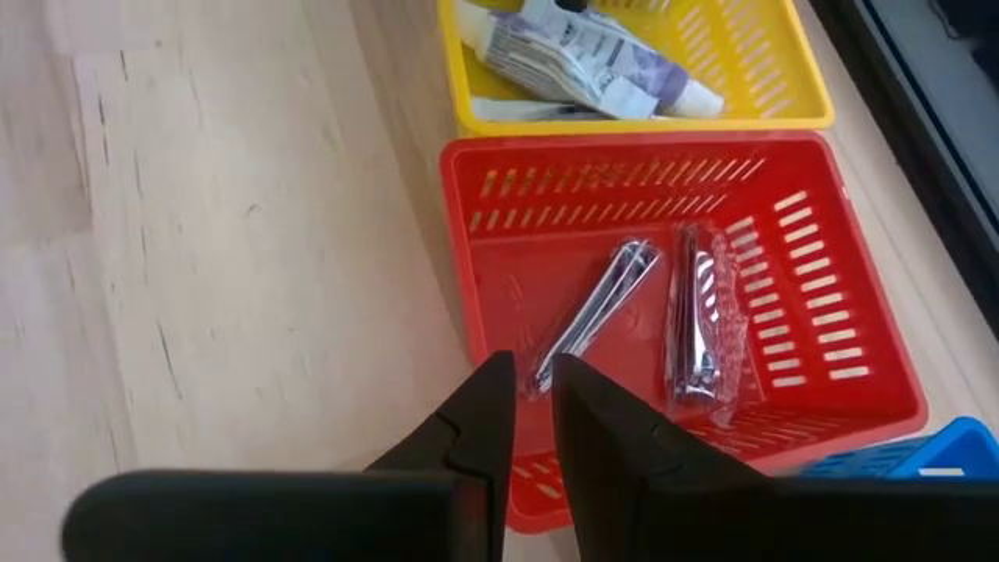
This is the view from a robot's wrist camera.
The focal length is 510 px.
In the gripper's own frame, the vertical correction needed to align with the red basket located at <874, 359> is 3cm down.
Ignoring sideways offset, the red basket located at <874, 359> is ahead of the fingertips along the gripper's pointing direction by 6cm.
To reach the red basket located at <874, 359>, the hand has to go right.
